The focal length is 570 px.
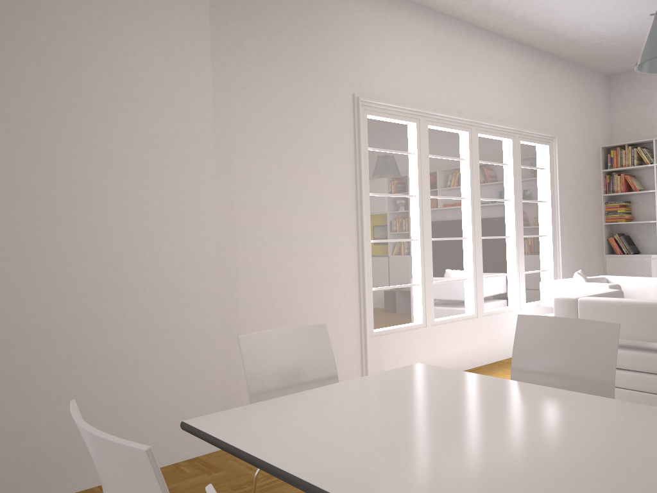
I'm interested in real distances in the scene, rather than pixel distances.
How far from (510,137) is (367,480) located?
5496mm

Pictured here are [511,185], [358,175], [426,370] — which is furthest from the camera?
[511,185]

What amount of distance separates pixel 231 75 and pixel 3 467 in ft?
8.89

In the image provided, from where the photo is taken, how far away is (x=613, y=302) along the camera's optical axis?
3851 mm

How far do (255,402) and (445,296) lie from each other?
138 inches

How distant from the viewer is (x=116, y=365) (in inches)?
127

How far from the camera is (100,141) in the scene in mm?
3195

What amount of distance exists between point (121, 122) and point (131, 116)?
0.25 ft

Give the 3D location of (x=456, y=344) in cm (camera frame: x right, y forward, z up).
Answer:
(124, 552, -107)

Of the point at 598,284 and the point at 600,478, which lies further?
the point at 598,284

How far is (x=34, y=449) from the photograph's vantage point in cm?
293

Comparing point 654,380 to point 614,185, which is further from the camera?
point 614,185

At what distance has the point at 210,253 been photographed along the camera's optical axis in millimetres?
3620

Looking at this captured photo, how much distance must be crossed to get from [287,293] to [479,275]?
2422 millimetres

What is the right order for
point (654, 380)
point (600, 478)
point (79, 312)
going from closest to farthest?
point (600, 478)
point (79, 312)
point (654, 380)

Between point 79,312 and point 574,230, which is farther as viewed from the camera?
point 574,230

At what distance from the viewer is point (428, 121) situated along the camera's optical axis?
5.36m

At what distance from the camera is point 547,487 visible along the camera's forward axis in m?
1.31

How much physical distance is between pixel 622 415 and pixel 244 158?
291cm

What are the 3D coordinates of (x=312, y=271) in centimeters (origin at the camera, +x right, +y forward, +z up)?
(-12, 439, -29)

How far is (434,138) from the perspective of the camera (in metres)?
5.47

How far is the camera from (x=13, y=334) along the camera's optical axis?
2.89 meters

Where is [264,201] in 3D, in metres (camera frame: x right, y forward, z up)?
(-0.47, 4.11, 0.24)
